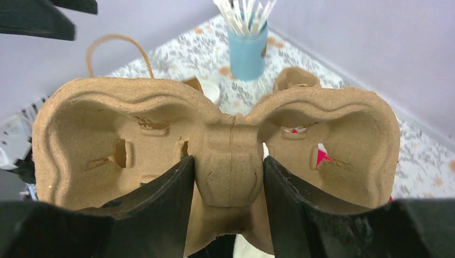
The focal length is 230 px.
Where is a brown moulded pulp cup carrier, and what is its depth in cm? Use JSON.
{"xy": [107, 134], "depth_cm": 15.2}
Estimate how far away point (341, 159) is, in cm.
16.3
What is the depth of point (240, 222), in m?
0.14
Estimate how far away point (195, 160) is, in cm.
13.7
